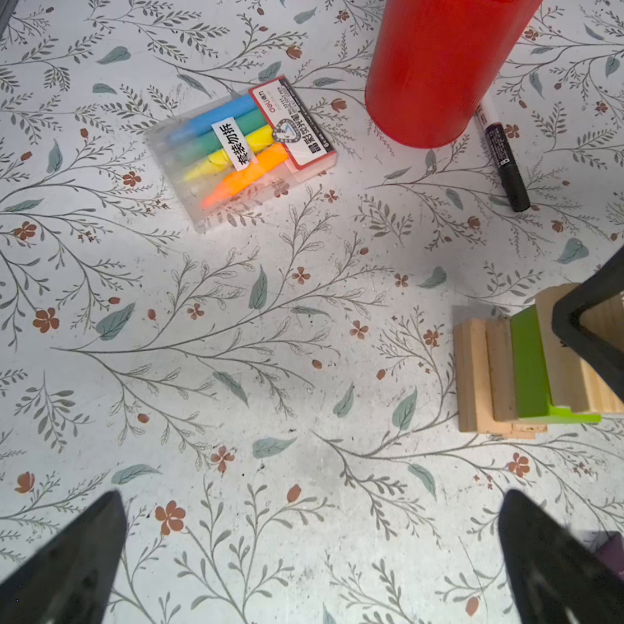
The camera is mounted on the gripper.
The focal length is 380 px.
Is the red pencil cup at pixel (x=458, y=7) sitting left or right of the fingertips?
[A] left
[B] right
[B]

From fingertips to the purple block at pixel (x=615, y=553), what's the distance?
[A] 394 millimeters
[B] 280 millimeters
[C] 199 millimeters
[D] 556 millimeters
[B]

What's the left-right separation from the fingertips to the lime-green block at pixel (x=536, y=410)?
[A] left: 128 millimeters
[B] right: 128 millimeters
[B]

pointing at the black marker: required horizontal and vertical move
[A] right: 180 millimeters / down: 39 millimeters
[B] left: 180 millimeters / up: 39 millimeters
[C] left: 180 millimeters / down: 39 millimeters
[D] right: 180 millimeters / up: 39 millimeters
[D]

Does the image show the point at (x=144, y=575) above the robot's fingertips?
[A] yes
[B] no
[B]

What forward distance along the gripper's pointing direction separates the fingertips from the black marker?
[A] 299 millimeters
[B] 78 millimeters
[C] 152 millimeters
[A]

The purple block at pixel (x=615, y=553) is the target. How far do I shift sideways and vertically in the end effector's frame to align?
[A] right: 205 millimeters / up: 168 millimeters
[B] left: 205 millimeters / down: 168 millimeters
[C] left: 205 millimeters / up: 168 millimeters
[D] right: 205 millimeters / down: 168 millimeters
[D]

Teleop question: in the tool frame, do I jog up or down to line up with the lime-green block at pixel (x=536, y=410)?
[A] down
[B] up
[A]

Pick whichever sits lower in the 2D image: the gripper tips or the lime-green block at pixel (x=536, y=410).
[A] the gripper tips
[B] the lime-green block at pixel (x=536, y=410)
[A]

